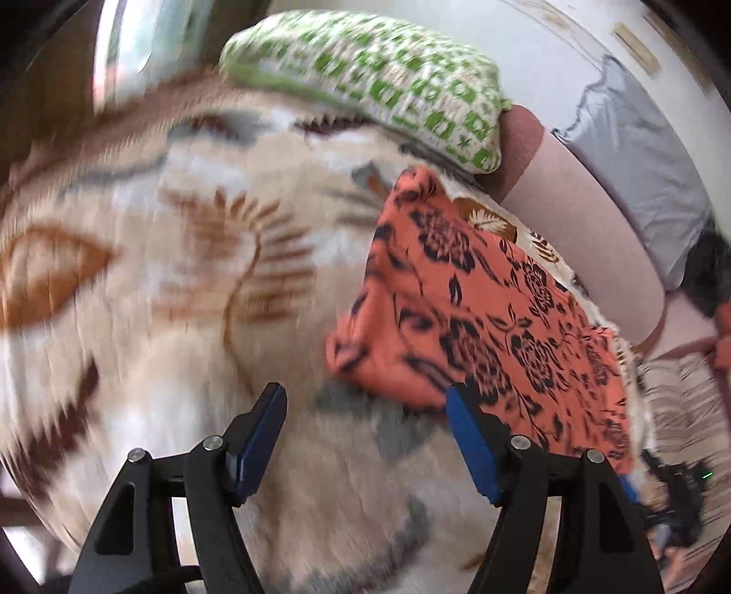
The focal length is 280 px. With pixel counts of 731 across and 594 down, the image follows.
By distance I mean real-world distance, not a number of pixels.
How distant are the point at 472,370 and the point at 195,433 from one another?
173mm

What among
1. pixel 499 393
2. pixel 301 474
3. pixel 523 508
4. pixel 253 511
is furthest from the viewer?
pixel 499 393

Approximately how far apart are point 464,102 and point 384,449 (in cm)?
46.0

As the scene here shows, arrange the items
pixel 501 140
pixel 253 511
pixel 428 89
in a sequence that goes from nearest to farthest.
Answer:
1. pixel 253 511
2. pixel 428 89
3. pixel 501 140

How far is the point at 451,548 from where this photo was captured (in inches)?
5.59

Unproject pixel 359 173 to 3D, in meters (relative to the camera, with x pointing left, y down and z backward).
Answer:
(0.006, -0.168, -0.305)

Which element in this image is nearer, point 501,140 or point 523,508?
point 523,508

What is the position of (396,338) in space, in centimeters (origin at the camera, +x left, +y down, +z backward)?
(-1.9, 1.4, -16.7)

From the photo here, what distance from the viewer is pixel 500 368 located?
8.05 inches

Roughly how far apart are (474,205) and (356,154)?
0.206 metres

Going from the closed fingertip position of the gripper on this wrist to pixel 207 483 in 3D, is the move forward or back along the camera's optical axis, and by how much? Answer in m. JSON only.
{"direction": "back", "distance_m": 0.076}

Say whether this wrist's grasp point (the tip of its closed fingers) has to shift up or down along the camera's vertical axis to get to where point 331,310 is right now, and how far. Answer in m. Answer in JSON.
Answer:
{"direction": "up", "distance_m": 0.038}

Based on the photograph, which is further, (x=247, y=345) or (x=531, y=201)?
(x=531, y=201)

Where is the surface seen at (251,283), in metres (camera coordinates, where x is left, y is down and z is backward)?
(0.073, -0.021, -0.172)

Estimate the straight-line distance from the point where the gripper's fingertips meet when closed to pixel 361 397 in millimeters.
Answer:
50

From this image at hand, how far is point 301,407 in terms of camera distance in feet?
0.497

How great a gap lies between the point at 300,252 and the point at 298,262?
1.0cm

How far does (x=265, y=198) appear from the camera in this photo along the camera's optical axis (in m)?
0.227

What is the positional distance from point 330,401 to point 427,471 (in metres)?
0.085

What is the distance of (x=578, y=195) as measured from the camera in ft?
1.438

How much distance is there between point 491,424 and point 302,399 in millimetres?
107

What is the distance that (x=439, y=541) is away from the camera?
0.143 m

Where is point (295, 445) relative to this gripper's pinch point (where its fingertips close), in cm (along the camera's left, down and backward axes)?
(3.8, 3.7, -0.9)

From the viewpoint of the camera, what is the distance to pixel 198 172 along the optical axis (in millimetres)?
211

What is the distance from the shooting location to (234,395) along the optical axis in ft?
0.389

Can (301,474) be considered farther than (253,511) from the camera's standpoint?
Yes

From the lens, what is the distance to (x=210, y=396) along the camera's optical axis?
11.1cm
